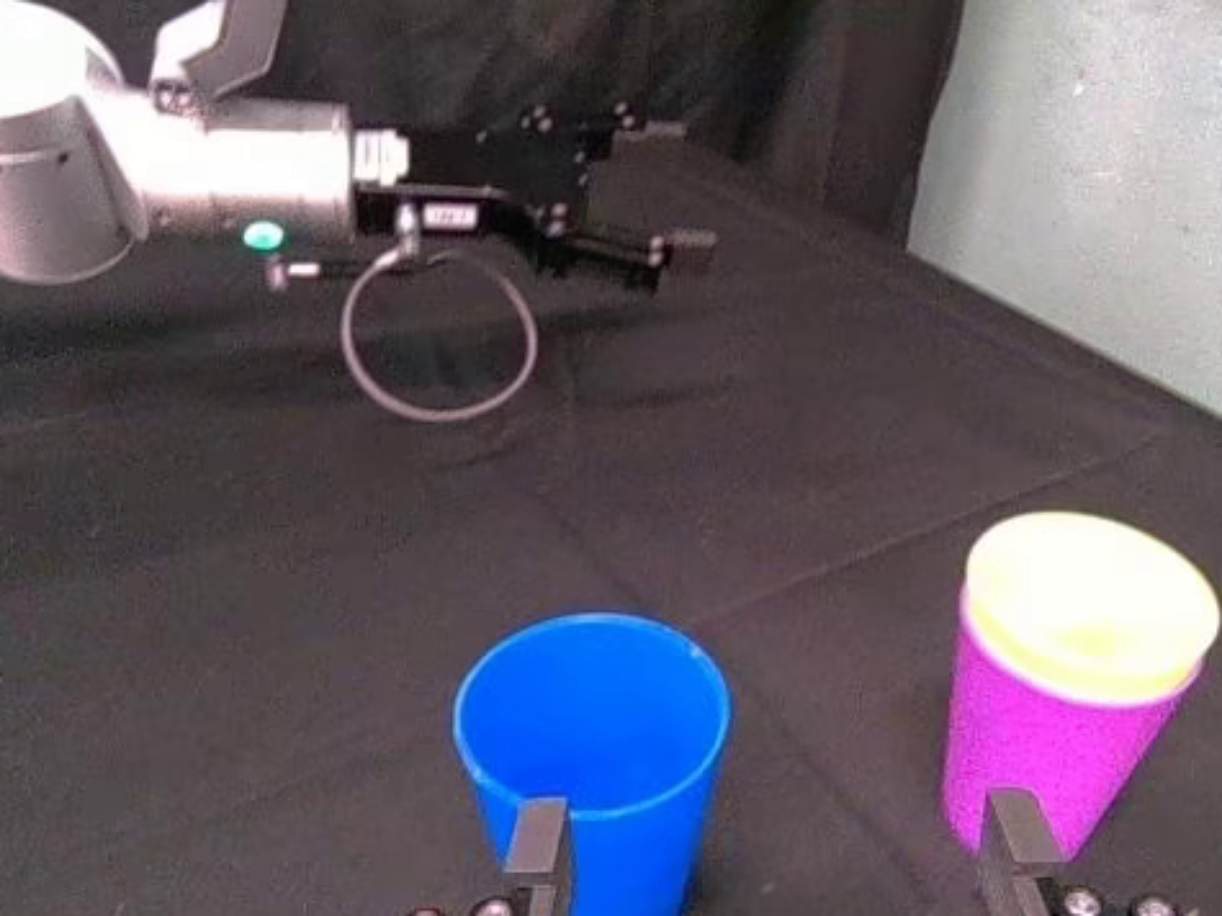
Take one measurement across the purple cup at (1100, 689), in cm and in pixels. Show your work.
Real size ≈ 5.8 cm
Opposite edges: (951, 673), (1182, 699)
Apparent size = sqrt((1182 - 951)^2 + (699 - 673)^2) = 232 px
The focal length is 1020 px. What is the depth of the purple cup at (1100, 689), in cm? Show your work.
Depth = focal length * real size / apparent size = 1020 * 5.8 / 232 = 25.5 cm
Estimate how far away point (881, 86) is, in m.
0.903
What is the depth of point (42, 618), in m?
0.367
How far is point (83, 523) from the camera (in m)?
0.414
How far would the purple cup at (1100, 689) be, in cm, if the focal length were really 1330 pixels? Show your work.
Depth = focal length * real size / apparent size = 1330 * 5.8 / 232 = 33.2 cm
